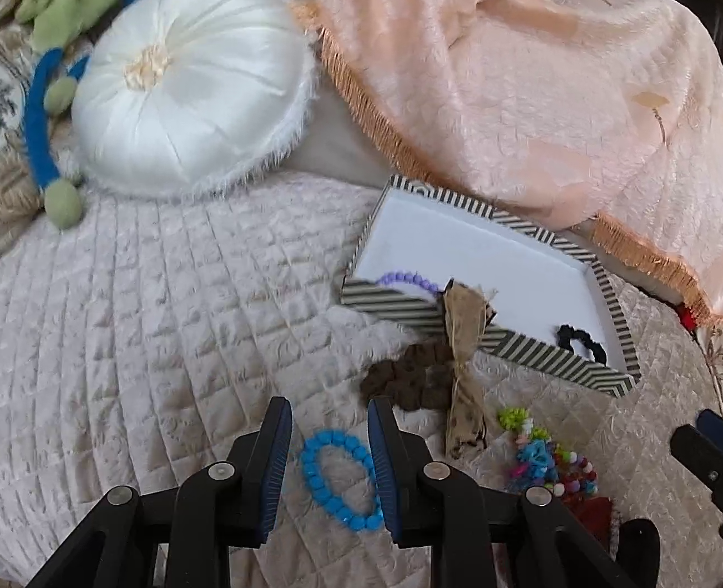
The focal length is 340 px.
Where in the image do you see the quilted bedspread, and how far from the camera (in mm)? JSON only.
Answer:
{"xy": [137, 335], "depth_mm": 237}

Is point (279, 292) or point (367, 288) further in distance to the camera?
point (279, 292)

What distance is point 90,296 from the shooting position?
0.255 meters

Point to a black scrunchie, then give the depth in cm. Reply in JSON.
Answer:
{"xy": [581, 341], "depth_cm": 33.0}

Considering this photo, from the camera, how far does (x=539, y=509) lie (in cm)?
5.9

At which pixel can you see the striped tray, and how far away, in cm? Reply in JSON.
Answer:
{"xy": [525, 355], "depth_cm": 28.1}

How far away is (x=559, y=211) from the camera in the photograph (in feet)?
1.397

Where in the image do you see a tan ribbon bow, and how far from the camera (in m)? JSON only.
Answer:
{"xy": [464, 346], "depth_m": 0.248}

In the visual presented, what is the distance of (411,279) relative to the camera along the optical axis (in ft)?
1.106

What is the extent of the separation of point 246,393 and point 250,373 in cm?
1.8

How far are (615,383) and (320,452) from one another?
29.8cm

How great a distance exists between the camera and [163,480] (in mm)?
164

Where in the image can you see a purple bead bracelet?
(406, 280)

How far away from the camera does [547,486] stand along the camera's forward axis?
0.191 meters

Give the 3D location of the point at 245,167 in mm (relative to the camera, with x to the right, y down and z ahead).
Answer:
(-140, -159, 385)

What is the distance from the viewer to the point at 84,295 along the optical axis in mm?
254

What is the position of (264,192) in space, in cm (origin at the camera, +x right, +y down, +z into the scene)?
(-12.7, -13.8, 43.3)

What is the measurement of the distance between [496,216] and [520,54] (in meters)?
0.272

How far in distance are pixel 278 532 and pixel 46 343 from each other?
260mm

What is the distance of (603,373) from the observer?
0.876 ft

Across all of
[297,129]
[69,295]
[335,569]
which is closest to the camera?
[335,569]

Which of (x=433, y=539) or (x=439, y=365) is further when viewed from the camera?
(x=439, y=365)
